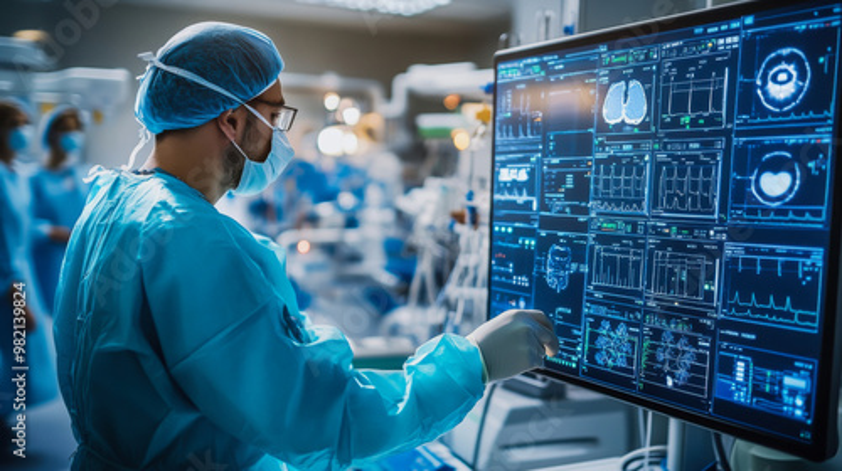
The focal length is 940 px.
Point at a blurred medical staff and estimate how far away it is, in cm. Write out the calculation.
Location: (58, 194)
Edge pixels: (47, 312), (66, 108)
Apparent size = √((66 − 47)² + (312 − 108)²) = 205 px
Real size ≈ 83.7 cm
Distance = focal length × real size / apparent size = 940 × 83.7 / 205 = 383.8 cm
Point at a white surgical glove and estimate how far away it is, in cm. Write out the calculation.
Location: (514, 343)
Edge pixels: (482, 354), (551, 330)
Apparent size = √((551 − 482)² + (354 − 330)²) = 73 px
Real size ≈ 10.5 cm
Distance = focal length × real size / apparent size = 940 × 10.5 / 73 = 135.2 cm
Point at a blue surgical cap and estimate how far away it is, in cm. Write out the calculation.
Location: (211, 64)
Edge pixels: (135, 111), (271, 42)
Apparent size = √((271 − 135)² + (111 − 42)²) = 153 px
Real size ≈ 22.9 cm
Distance = focal length × real size / apparent size = 940 × 22.9 / 153 = 140.7 cm
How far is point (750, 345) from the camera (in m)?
1.188
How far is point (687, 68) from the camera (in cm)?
125.0
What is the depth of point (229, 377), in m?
1.192
